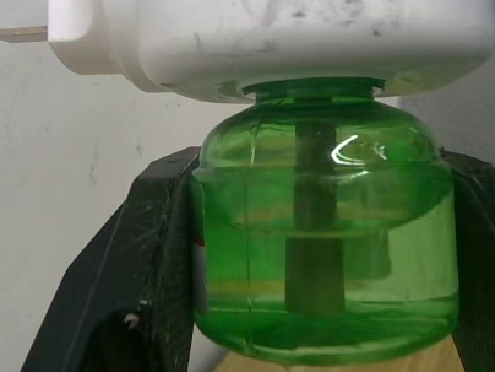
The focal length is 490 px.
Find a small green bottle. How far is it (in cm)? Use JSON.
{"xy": [324, 186], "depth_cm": 6.6}
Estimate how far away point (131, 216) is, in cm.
7.0
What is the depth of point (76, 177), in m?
0.217
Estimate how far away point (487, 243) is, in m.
0.067
